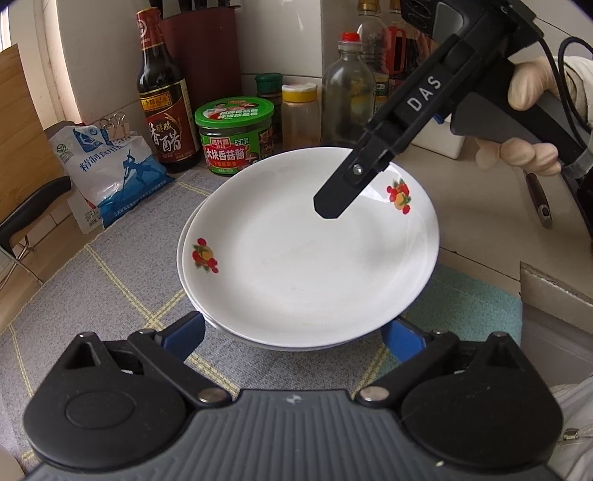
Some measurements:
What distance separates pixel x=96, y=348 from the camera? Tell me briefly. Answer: Looks like 7.2 centimeters.
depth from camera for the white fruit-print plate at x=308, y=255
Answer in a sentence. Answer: That's 18.7 centimeters.
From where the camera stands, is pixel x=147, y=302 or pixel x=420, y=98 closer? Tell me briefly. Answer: Pixel x=420, y=98, by the look of it.
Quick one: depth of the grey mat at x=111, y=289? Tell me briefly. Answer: Depth: 21.8 centimeters.
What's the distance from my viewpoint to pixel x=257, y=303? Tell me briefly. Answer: 16.3 centimeters, roughly.
